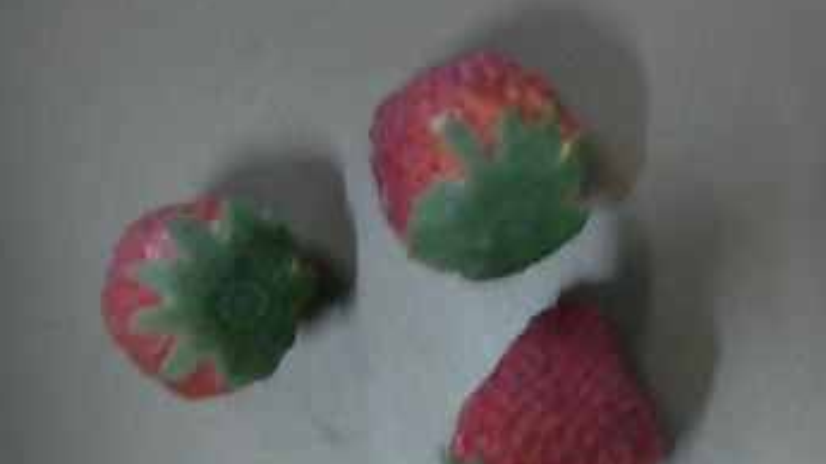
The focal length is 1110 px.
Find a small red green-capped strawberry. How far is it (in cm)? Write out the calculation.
Pixel: (477, 144)
Endpoints: (431, 71), (527, 263)
Apparent size = √((527 - 431)² + (263 - 71)²) = 215 px
True size ≈ 3.1 cm
Depth = focal length · true size / apparent size = 1110 · 3.1 / 215 = 16.0 cm
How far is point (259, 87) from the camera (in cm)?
18.9
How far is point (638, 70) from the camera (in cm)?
17.2
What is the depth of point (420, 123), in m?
0.155
